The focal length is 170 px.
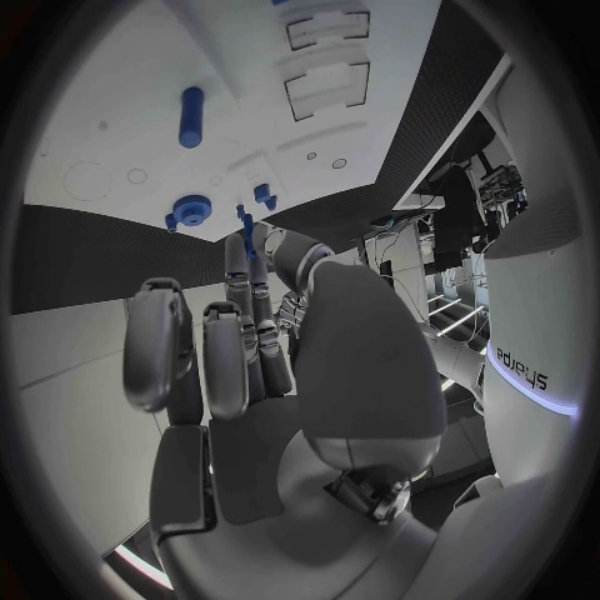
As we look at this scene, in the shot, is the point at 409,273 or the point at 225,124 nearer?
the point at 225,124

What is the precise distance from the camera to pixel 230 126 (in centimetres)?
12.3

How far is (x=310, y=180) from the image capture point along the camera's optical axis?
24.9 centimetres

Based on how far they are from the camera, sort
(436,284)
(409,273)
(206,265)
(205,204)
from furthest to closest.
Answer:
1. (436,284)
2. (409,273)
3. (206,265)
4. (205,204)

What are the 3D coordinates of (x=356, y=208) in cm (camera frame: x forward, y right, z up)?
(43.4, 17.5, 20.8)

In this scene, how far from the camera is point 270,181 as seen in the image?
226 millimetres

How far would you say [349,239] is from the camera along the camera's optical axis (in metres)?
0.877

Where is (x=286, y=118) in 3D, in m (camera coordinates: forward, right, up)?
(0.132, -0.009, 0.146)

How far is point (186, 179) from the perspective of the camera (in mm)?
167

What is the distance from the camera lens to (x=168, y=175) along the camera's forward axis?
146 mm

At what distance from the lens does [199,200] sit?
0.208 m

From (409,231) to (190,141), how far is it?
1.559 metres

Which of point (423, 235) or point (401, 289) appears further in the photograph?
point (423, 235)

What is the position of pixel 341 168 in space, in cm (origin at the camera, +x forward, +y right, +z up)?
(22.5, 7.2, 16.3)

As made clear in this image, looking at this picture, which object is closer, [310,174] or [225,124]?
[225,124]

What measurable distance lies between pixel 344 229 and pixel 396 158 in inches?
16.74

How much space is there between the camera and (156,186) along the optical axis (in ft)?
0.499

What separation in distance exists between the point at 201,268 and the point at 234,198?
0.461 metres

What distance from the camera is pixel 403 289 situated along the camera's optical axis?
1.247 meters

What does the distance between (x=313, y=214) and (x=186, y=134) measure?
0.377 metres

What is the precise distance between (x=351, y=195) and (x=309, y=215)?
0.119 meters

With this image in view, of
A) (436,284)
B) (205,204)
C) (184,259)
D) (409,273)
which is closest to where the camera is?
(205,204)

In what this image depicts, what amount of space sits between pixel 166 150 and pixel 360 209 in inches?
18.58
